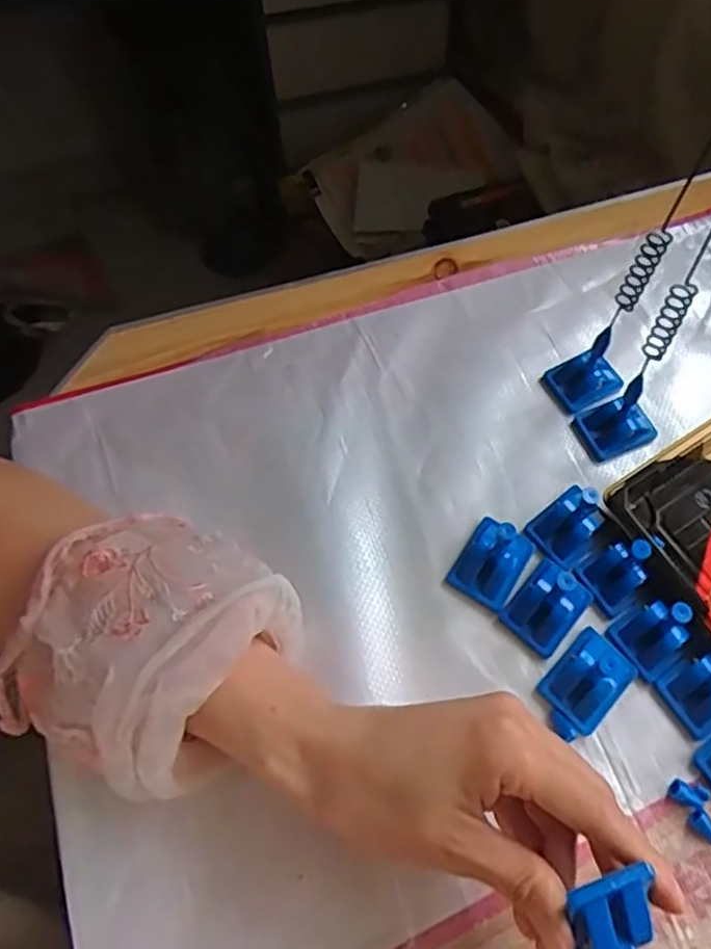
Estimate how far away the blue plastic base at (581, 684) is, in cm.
35.6
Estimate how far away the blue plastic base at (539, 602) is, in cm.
37.3
